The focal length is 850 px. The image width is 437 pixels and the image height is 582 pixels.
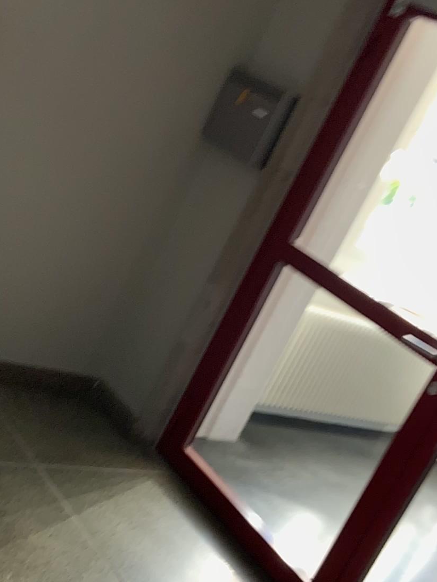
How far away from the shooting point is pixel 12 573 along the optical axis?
245cm

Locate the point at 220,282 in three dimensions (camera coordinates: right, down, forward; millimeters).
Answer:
(7, -34, 3575)

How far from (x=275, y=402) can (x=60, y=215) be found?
173 cm

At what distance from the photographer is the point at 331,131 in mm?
3369

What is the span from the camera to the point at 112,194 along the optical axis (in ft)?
11.9

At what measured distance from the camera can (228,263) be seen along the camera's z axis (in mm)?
3559

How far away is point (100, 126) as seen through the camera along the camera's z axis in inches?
135

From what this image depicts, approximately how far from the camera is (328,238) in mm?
4112

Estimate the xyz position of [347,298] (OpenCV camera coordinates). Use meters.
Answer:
(0.45, 0.03, 2.98)

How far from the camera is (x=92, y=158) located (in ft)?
11.4

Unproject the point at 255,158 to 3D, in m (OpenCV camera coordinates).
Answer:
(0.16, -0.55, 3.56)

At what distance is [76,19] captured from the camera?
317 cm

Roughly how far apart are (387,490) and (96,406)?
1512 millimetres

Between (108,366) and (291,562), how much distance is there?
122cm

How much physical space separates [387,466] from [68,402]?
5.01 feet

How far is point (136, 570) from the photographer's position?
2.79 m
